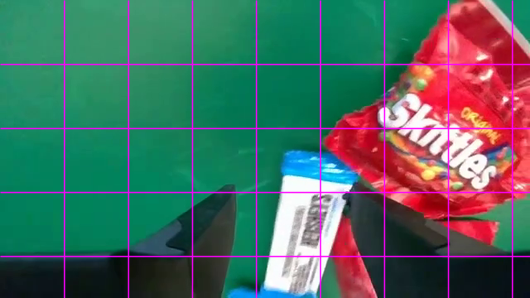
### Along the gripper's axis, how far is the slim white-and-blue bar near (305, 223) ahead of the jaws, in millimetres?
8 millimetres

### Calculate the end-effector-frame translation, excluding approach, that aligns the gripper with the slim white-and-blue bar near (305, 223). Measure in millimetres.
Right by 6 millimetres; down by 20 millimetres

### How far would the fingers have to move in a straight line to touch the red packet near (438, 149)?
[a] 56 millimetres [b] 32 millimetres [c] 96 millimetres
[a] 56 millimetres

